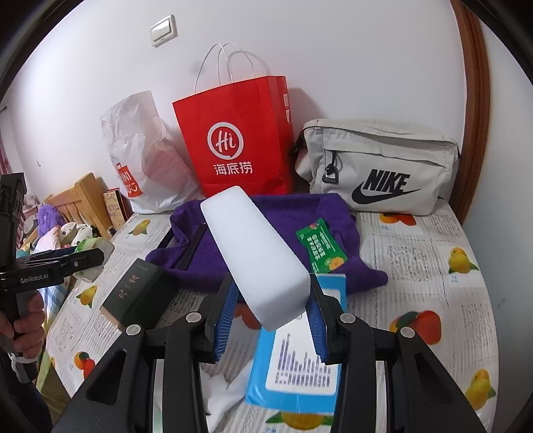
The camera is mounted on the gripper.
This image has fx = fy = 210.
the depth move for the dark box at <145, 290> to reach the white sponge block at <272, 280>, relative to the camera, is closer
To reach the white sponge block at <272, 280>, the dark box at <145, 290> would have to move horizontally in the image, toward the right.
